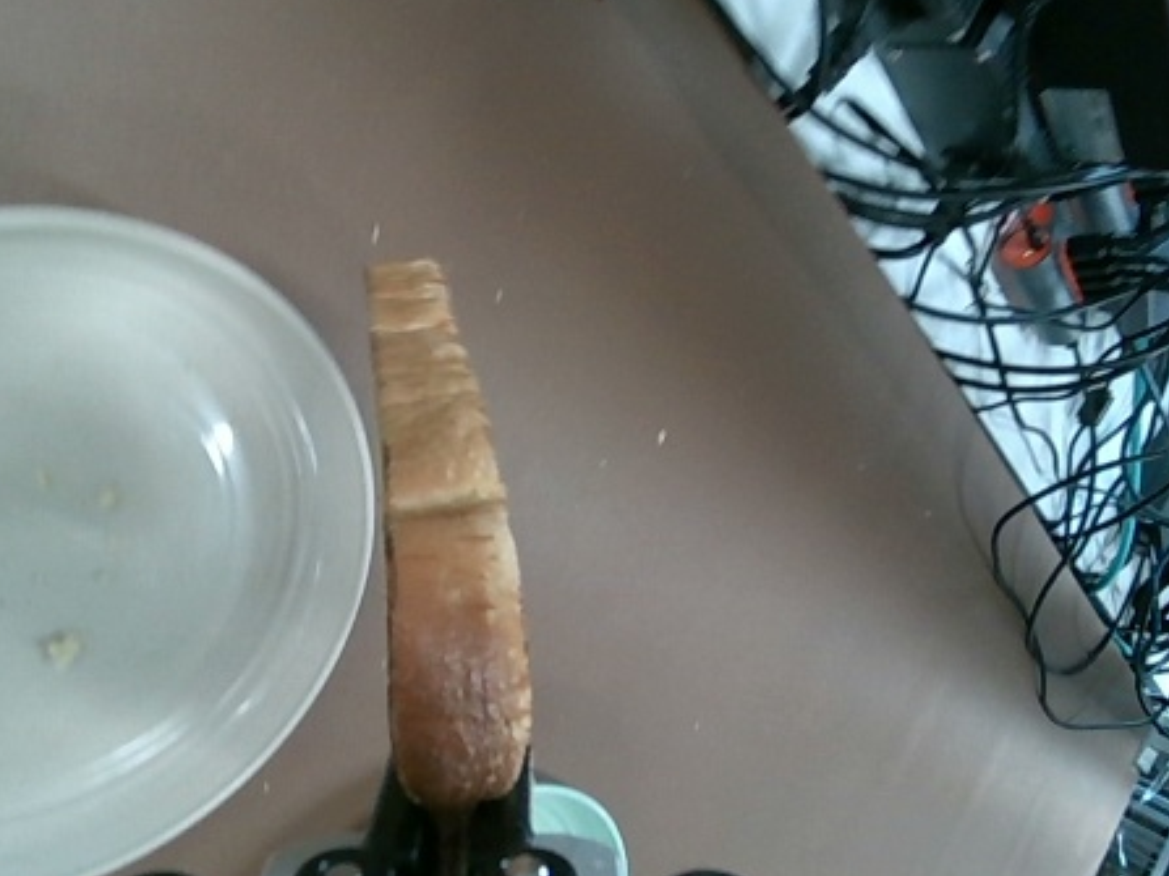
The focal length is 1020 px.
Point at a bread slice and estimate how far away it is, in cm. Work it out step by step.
Pixel: (451, 558)
Edges: (386, 539), (509, 533)
Size in pixels = sqrt((509 - 386)**2 + (539 - 533)**2) = 123 px
True size ~ 1.6 cm
Distance = focal length * true size / size in pixels = 1020 * 1.6 / 123 = 13.3 cm
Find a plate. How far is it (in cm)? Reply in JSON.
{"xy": [27, 471], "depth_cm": 28.0}
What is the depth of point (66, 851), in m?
0.302
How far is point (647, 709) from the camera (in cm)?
51.5
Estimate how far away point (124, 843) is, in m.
0.311
